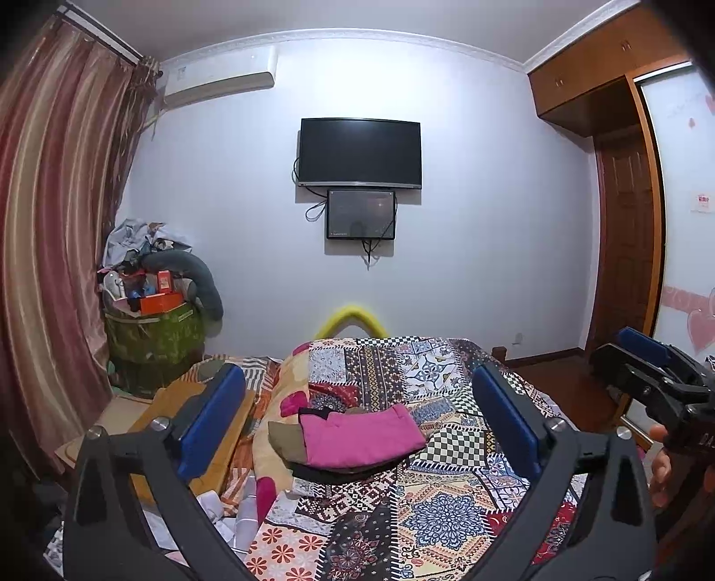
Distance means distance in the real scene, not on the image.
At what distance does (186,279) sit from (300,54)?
167.6cm

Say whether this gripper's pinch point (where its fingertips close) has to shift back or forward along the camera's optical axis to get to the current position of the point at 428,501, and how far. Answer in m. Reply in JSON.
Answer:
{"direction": "forward", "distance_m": 0.216}

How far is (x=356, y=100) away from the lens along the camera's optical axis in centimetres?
146.6

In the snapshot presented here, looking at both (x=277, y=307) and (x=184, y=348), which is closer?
(x=184, y=348)

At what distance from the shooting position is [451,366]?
86.9cm

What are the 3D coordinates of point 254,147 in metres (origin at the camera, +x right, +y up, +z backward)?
(-0.657, 0.885, -1.484)

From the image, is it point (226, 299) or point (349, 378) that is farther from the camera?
point (226, 299)

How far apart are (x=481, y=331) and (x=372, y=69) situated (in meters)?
2.00

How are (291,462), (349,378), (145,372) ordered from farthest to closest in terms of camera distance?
(145,372), (349,378), (291,462)

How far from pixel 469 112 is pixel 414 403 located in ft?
6.05

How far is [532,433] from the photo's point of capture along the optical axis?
6.6 centimetres

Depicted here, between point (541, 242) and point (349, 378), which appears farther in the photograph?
point (541, 242)

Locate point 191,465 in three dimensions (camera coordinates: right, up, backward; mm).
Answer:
(-53, -56, -61)

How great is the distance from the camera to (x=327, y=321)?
1.72 m

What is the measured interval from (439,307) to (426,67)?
171.0 centimetres

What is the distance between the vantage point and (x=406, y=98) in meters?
1.48

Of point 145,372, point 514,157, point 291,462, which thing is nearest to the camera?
point 291,462

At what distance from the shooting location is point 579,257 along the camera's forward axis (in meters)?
1.80

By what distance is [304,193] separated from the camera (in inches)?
61.78

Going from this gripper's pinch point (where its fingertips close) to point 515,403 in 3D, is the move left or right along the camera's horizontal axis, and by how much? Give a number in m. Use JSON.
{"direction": "right", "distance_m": 0.056}

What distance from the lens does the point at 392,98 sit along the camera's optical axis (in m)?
1.47

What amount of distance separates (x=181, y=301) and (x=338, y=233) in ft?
3.35

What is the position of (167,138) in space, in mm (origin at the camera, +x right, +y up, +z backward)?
(-1377, 1077, -1400)

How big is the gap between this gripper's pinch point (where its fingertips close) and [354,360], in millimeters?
810

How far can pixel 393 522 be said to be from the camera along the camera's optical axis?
31.1cm

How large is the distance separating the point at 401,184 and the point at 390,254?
437mm

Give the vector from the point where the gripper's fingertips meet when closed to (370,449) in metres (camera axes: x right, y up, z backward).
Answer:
(0.025, -0.315, -0.391)
